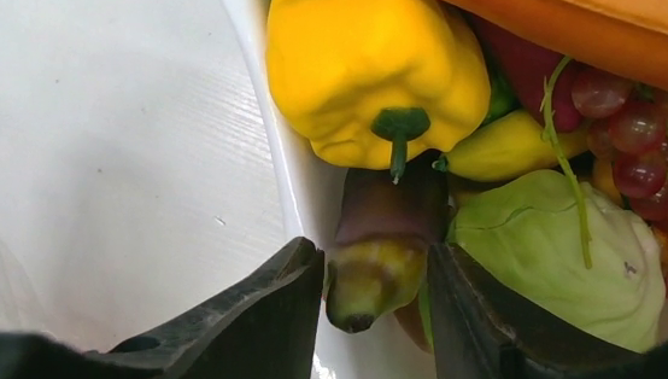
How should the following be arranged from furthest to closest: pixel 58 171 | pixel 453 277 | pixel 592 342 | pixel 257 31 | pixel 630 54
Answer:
pixel 58 171
pixel 257 31
pixel 630 54
pixel 453 277
pixel 592 342

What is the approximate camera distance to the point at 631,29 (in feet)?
0.43

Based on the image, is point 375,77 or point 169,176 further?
point 169,176

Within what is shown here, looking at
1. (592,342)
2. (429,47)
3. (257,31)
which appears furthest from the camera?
(257,31)

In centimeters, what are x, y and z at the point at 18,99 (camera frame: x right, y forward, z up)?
(-21.5, 37.5, 6.2)

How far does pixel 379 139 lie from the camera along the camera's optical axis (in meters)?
0.19

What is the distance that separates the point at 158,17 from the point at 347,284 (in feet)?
0.94

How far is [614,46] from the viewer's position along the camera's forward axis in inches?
5.35

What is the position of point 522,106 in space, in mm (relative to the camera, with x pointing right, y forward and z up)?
(83, 221, 36)

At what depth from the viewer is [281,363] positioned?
0.329 ft

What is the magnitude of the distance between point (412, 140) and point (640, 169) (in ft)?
0.27

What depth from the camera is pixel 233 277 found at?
341mm

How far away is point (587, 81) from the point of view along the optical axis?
0.558 ft

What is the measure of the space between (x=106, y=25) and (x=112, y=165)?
0.10 m

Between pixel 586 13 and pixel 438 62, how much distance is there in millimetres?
46

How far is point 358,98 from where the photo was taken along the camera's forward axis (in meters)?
0.17

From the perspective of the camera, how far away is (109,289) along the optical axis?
1.170 feet

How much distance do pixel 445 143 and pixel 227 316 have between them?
0.398 ft

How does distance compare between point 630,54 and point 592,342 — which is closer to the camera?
point 592,342

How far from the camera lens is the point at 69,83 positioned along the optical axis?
0.37 meters

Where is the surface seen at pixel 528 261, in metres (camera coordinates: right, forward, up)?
(0.067, 0.174, -0.025)

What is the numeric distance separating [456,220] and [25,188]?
306mm

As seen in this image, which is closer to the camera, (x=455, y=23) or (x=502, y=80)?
(x=455, y=23)
